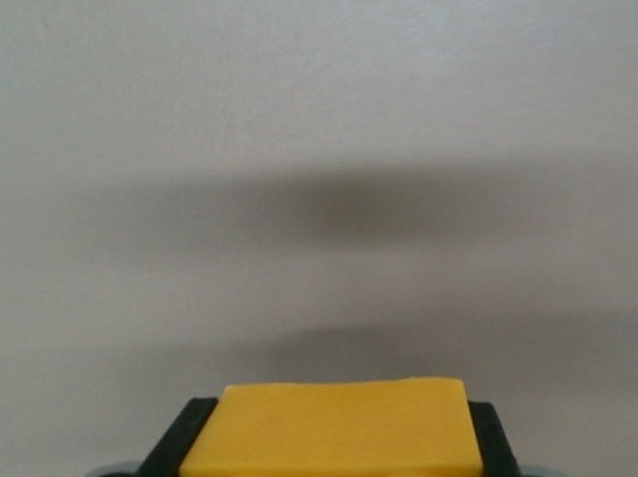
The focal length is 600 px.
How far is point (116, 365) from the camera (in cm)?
23.7
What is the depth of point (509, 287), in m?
0.230
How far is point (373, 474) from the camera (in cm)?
11.2
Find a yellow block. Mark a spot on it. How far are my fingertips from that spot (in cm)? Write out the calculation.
Where the fingertips would meet: pixel (341, 427), depth ≈ 16.4 cm
Yellow block: pixel (359, 473), depth ≈ 11.2 cm
Ahead = object depth − fingertip depth = 11.2 − 16.4 = -5.2 cm
Right of the fingertips ≈ 0.7 cm
Down from the fingertips ≈ -1.1 cm
Straight-line distance = √(ahead² + right² + down²) = √((-5.2)² + 0.7² + (-1.1)²) = 5.4 cm
